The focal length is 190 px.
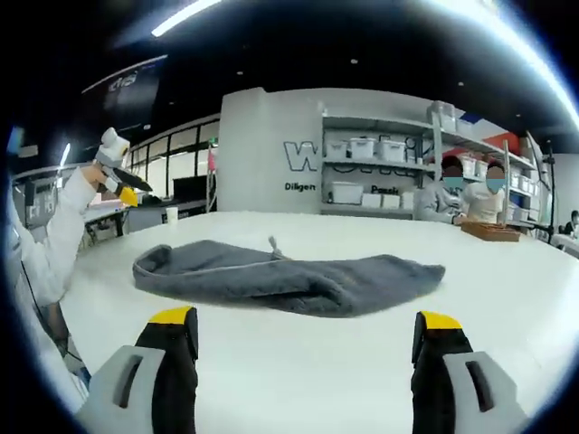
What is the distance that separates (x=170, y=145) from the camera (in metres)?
3.57

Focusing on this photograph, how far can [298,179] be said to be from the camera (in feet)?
9.24

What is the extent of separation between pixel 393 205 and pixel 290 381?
251.5 centimetres

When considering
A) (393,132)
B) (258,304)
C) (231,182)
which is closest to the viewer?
(258,304)

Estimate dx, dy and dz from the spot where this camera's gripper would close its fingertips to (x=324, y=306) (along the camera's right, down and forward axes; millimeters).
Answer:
(22, 58, 125)

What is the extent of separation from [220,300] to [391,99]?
335.0 cm

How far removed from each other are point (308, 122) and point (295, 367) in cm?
301.4

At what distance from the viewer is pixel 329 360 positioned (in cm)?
16.4

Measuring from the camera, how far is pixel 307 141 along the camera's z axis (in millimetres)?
2687

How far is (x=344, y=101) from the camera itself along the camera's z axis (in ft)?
8.08

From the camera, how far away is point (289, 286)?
0.886ft

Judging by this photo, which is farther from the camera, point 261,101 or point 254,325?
point 261,101

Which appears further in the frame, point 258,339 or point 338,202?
point 338,202

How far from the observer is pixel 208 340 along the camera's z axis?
0.18 meters

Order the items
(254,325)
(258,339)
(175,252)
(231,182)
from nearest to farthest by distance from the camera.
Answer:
(258,339) < (254,325) < (175,252) < (231,182)

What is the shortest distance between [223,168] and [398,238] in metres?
2.86

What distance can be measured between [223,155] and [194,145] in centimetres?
146.2

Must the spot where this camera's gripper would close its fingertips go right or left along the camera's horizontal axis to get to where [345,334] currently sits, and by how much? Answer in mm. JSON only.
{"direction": "right", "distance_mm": 43}

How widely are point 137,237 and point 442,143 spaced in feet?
11.95

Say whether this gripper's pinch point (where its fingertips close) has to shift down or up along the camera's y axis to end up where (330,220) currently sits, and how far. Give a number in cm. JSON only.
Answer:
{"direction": "up", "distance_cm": 8.5}

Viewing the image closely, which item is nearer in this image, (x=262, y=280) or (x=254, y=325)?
(x=254, y=325)

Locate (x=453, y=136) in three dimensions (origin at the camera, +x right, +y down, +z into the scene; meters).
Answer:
(2.076, -1.220, 1.759)

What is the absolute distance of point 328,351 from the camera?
179 millimetres

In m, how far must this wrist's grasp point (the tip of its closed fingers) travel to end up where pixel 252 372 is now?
0.11

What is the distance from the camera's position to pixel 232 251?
1.552ft

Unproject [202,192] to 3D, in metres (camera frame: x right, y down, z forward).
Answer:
(-1.937, -0.662, 3.371)

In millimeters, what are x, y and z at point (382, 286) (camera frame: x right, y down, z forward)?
(143, 106, 303)
